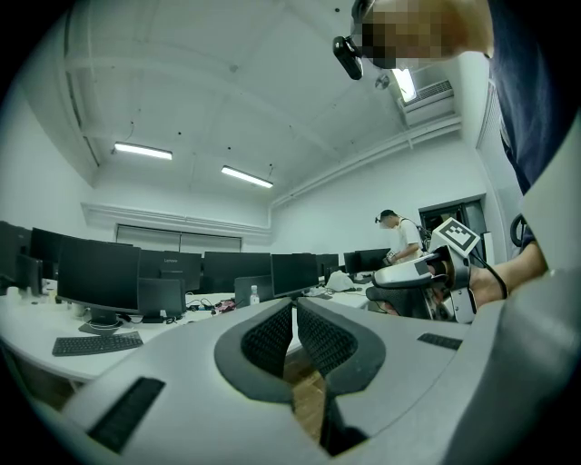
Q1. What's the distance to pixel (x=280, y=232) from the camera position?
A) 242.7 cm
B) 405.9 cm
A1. B) 405.9 cm

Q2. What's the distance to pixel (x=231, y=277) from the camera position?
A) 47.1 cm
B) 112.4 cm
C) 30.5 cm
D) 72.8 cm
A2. B) 112.4 cm

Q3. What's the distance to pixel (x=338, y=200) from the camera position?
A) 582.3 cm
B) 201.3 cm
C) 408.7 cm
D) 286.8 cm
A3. D) 286.8 cm

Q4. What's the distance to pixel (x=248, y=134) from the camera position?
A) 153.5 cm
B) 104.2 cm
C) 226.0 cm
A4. C) 226.0 cm

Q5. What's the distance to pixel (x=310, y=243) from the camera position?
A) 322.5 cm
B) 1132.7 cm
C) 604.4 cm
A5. A) 322.5 cm

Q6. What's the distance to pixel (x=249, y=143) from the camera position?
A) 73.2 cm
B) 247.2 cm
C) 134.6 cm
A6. B) 247.2 cm

